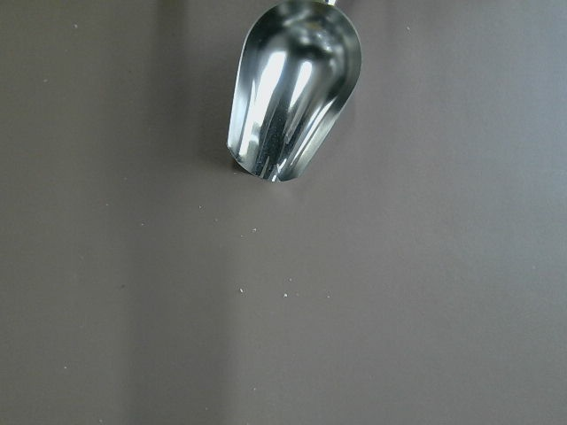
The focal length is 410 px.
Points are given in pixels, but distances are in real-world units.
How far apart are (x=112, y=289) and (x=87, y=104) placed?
0.17 m

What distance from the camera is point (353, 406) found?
0.36 m

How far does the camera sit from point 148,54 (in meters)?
0.37

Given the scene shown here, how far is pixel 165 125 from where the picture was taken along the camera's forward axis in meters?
0.37

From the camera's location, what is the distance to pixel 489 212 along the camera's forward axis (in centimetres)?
36.2

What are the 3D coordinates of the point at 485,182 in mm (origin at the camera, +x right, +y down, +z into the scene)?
(178, -25, 363)

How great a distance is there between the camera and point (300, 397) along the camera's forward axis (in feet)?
1.18

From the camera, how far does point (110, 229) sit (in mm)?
366

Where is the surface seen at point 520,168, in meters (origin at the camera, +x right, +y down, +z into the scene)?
(0.209, -0.038, 0.363)

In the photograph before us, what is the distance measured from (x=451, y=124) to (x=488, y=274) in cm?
13.7

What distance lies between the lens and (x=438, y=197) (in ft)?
1.19

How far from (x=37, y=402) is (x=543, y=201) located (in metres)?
0.48

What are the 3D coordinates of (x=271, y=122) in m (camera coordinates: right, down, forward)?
(-0.011, -0.075, 0.348)

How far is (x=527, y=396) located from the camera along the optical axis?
35.7 cm

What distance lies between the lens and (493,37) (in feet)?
1.20

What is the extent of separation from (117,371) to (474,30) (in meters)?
0.44

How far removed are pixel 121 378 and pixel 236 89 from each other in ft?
0.89

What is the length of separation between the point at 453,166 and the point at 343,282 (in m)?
0.14
